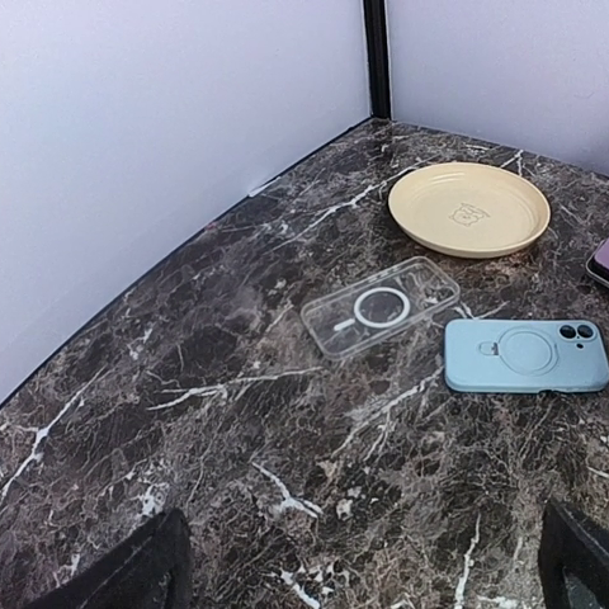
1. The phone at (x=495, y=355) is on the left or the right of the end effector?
Right
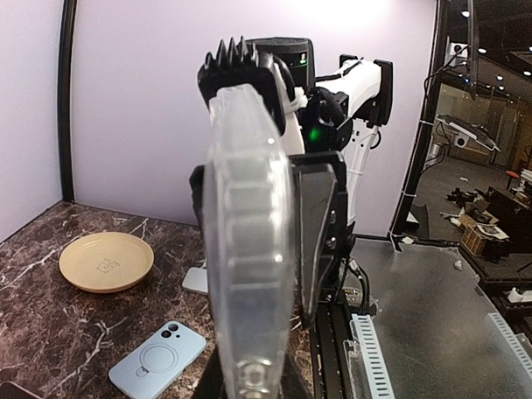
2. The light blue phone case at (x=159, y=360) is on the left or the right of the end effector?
Left
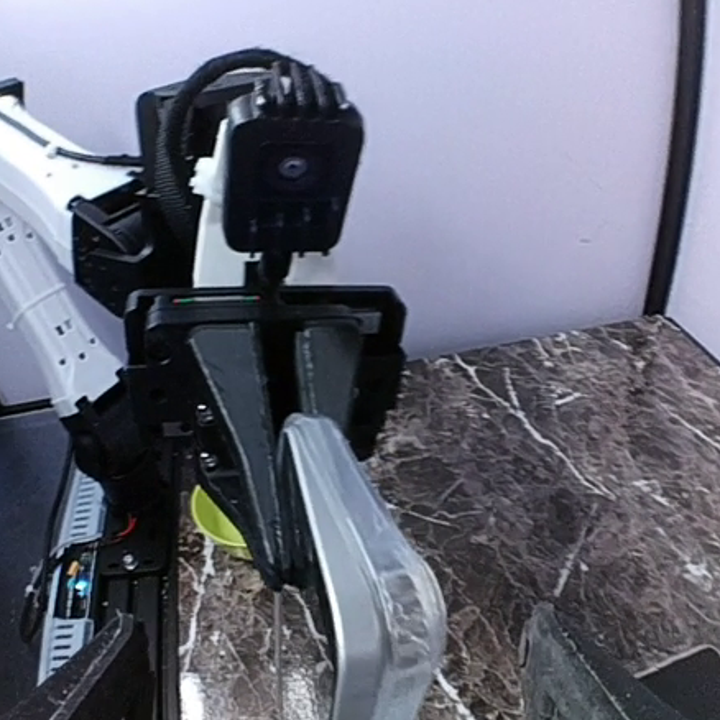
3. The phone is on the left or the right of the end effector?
Right
